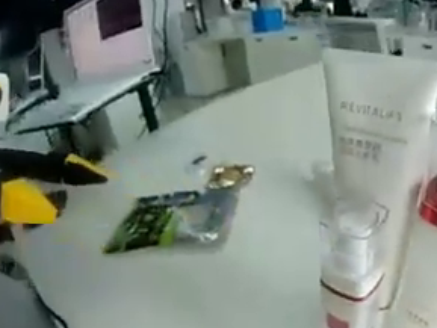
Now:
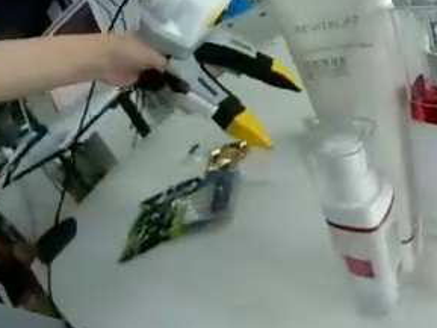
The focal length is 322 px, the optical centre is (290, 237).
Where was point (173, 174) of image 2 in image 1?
[173, 179]
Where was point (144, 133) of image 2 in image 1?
[152, 128]
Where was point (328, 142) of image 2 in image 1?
[344, 218]
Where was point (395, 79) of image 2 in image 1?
[416, 175]
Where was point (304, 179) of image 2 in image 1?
[299, 222]
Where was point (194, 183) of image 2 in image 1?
[192, 196]
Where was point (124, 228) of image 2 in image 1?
[114, 219]
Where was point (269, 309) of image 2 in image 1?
out of view
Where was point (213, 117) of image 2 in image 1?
moved
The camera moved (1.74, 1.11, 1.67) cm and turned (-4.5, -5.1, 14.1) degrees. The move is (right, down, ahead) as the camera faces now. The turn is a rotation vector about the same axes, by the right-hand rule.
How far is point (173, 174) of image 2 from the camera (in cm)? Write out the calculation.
Same point in image 1: (173, 179)
Lens distortion: too large to triangulate
Depth by eye: about 44.3 cm
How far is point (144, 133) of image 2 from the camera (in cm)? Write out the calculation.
Same point in image 1: (152, 128)
Lens distortion: too large to triangulate
Depth by eye: about 81.4 cm
